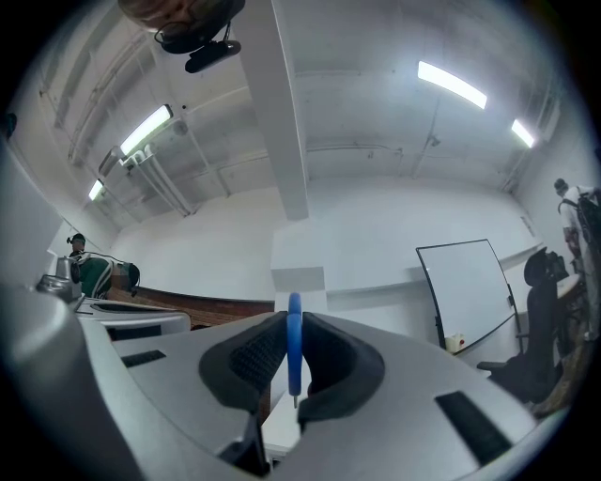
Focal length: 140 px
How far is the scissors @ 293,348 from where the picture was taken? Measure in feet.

0.3 feet.

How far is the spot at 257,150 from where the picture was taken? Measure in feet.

6.0 feet.

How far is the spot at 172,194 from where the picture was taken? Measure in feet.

6.1 feet.

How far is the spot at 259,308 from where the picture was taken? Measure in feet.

4.0 feet.

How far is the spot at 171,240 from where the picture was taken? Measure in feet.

6.0 feet.

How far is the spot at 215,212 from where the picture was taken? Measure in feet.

6.5 feet.

